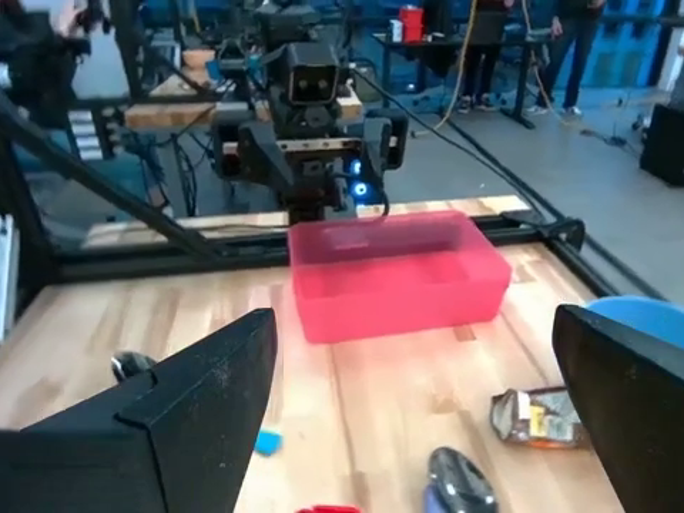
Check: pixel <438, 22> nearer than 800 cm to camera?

yes

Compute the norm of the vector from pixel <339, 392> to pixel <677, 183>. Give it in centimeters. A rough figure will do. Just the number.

345

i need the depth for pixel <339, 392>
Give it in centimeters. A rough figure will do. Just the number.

47

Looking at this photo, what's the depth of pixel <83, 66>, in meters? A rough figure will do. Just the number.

1.64

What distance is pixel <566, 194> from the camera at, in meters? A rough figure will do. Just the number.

2.94

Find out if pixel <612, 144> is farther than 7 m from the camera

no

